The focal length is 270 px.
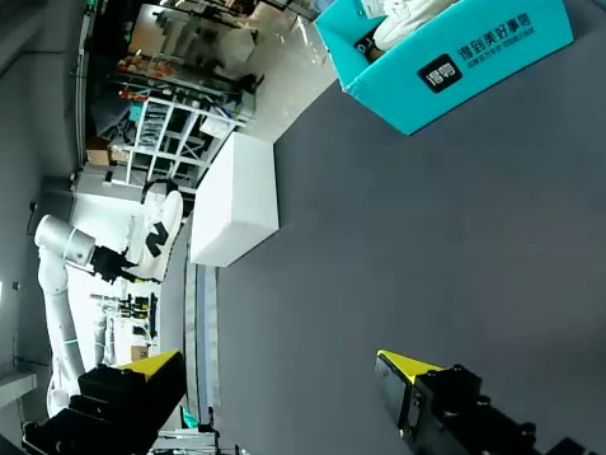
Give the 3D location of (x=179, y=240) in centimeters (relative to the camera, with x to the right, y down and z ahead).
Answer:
(-92.9, 8.6, 186.8)

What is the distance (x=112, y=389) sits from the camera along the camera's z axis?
5.3cm

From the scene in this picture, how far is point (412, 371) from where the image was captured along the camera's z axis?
7.9 cm

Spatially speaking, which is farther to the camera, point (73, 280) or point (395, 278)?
point (73, 280)

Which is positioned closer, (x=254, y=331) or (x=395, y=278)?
(x=395, y=278)

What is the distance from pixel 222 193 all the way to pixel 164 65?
124.65 inches

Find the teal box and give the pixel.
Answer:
[452,52]

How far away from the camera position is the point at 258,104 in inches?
128.01

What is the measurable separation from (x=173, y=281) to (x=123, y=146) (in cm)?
277.0

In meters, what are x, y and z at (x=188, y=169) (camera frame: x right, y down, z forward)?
(-1.992, -1.067, 4.351)

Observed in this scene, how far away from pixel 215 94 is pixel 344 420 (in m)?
3.684

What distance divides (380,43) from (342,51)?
0.087 m

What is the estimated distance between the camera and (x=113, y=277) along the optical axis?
2.048 ft

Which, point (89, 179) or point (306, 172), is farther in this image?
point (89, 179)

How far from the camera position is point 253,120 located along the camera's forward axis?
3258 mm

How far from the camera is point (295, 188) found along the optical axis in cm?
68.2

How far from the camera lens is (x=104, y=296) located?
1348mm

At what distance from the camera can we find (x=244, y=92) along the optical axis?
333.8 cm
